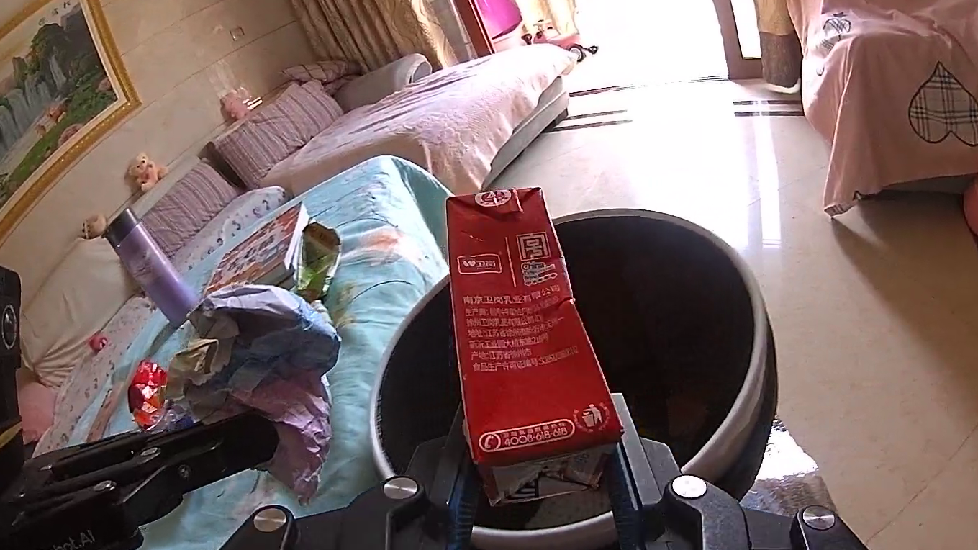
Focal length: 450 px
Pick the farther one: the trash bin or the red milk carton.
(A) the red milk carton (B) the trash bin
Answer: B
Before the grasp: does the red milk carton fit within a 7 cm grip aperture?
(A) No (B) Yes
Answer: B
